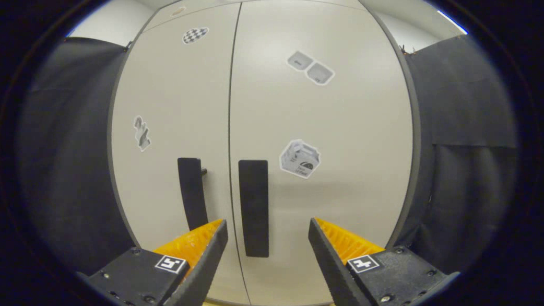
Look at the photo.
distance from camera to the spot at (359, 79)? It's about 0.18 m away.
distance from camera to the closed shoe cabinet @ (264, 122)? It's about 0.20 m away.
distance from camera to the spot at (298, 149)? It's about 0.20 m away.
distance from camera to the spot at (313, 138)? It's about 0.19 m away.
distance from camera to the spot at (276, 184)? It's about 0.20 m away.
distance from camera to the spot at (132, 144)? It's about 0.20 m away.
